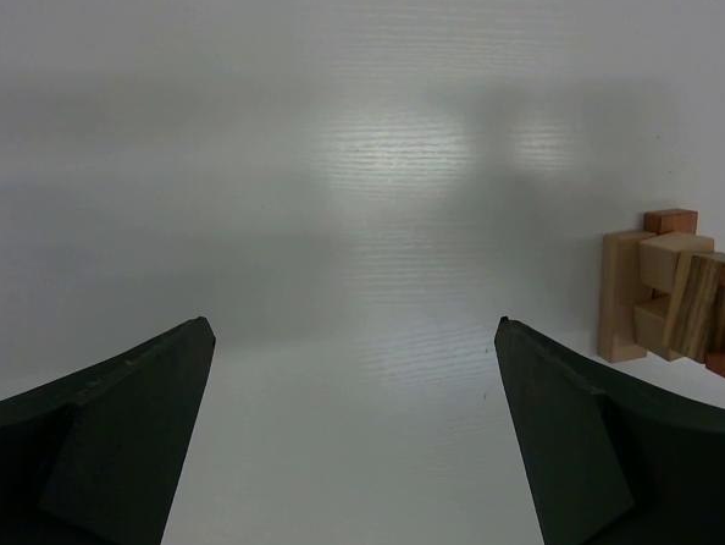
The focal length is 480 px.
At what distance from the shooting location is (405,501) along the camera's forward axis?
338 mm

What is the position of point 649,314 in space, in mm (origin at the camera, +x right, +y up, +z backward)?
(187, -27, -304)

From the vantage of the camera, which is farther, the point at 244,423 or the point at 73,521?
the point at 244,423

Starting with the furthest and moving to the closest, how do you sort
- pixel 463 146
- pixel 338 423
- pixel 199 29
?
pixel 338 423 → pixel 463 146 → pixel 199 29

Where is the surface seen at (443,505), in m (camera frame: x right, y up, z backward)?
(0.059, -0.169, -0.345)

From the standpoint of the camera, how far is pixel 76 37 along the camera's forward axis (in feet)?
0.766

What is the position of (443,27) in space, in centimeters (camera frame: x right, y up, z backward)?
(4.5, 13.7, -26.4)

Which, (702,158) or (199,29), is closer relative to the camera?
(199,29)

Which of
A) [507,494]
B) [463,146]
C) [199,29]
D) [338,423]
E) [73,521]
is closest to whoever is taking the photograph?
[73,521]

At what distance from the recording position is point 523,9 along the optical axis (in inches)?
10.59

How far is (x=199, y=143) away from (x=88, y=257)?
0.282ft

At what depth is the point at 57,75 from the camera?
0.236 meters

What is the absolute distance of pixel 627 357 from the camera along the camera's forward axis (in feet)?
1.075

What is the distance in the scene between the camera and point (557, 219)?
306mm

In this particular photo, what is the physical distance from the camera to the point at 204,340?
0.145 metres

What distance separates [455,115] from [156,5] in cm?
16.7

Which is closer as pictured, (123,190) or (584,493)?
(584,493)

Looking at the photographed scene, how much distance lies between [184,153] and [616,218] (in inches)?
10.73

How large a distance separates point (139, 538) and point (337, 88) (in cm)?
22.6

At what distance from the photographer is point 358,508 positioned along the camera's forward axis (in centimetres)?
33.2

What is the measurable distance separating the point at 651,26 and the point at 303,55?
0.702 ft

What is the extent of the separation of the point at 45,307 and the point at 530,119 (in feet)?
0.974

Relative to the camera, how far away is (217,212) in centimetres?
26.6
